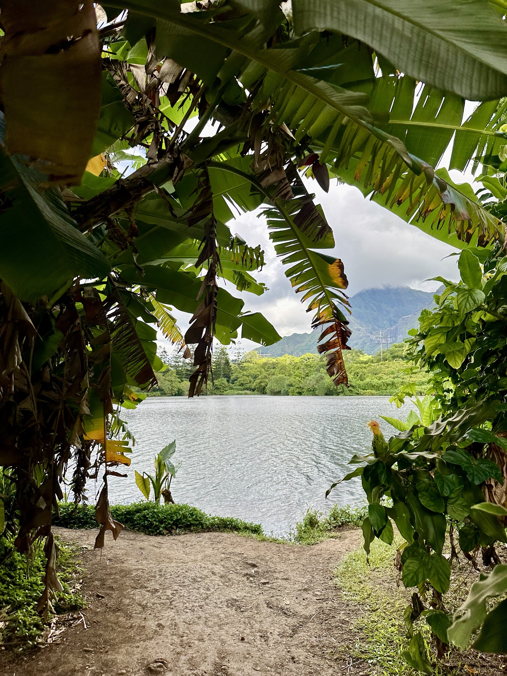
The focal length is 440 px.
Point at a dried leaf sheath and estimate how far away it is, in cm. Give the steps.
Location: (207, 293)
Opposite edges: (198, 392), (207, 175)
Apparent size = √((207 − 198)² + (392 − 175)²) = 217 px
Actual size ≈ 145.0 cm
Distance from the camera = focal length × actual size / apparent size = 440 × 145.0 / 217 = 294.0 cm
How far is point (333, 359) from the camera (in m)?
3.450
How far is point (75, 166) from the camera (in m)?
2.274
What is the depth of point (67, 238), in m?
2.589
